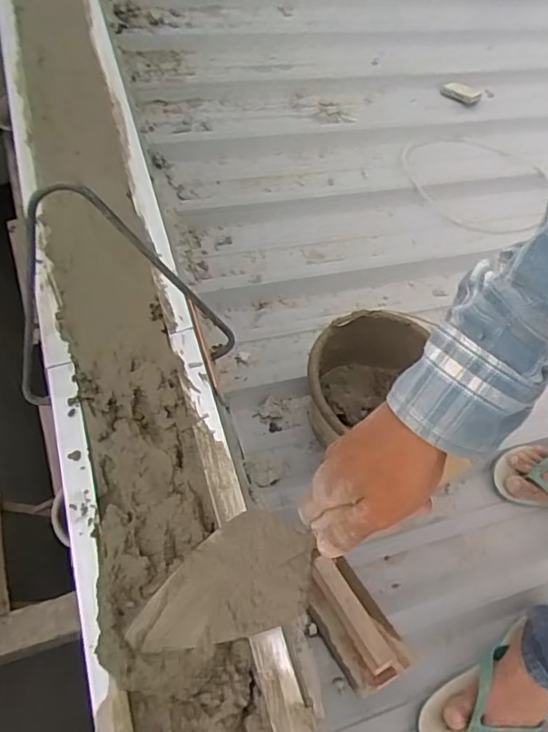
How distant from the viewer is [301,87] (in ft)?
4.956

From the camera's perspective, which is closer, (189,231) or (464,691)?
(464,691)

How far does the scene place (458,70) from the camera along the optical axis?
172.3 cm

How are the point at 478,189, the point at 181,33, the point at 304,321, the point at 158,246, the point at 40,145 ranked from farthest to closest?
1. the point at 181,33
2. the point at 478,189
3. the point at 304,321
4. the point at 40,145
5. the point at 158,246

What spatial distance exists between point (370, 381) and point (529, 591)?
412 mm

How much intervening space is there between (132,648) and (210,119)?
127.1 cm

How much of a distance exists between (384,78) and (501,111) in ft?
1.163

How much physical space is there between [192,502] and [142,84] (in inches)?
50.51

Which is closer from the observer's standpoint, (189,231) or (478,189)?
(189,231)

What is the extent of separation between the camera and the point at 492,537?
932 mm

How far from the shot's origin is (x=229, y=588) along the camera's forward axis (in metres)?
0.419

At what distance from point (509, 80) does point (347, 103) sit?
608 millimetres

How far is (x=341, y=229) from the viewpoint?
126.1 cm

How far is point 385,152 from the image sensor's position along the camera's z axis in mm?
1436

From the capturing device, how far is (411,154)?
1.439 m

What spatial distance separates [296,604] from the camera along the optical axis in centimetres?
40.8

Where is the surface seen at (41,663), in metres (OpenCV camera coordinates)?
(-0.988, 1.261, 2.384)

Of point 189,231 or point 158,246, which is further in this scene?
point 189,231

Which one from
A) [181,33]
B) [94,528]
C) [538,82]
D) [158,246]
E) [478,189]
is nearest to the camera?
[94,528]

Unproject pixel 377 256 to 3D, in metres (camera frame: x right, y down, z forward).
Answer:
(0.228, -0.240, 1.233)

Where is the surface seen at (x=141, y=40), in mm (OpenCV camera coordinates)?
(-355, -869, 1501)

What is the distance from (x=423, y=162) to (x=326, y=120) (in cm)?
27.6

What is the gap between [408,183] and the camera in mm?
1371
